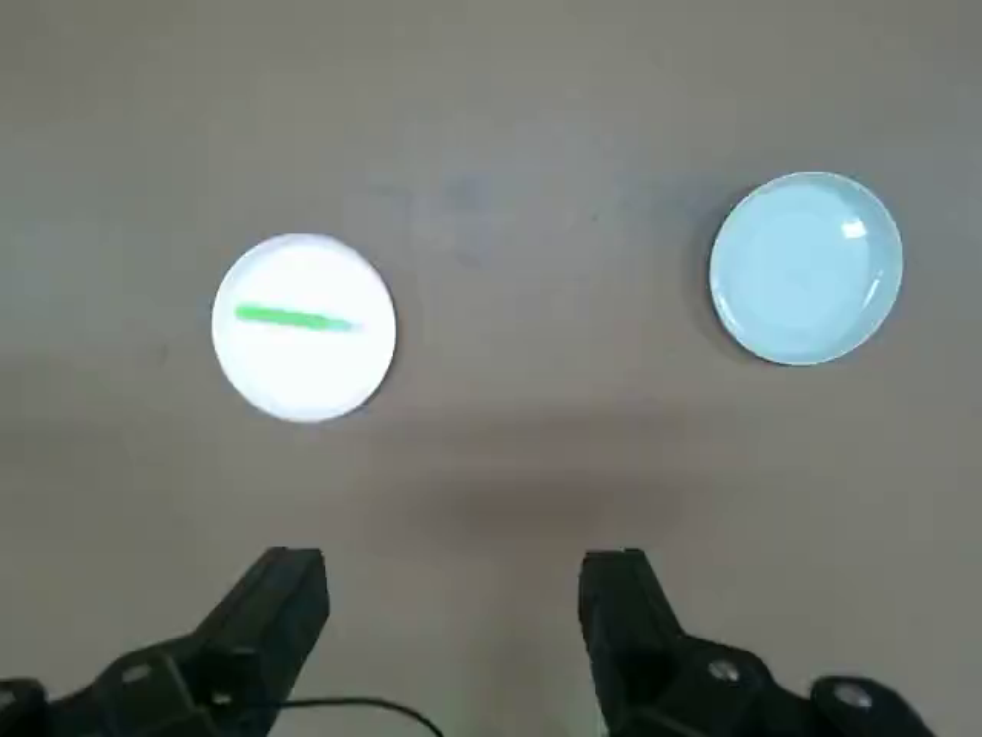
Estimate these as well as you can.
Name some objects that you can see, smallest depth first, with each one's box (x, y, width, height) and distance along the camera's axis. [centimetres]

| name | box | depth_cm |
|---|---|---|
| light blue plate | [710, 172, 192, 193] | 58.2 |
| green marker | [235, 302, 124, 30] | 59.9 |
| white plate | [212, 233, 184, 189] | 60.2 |

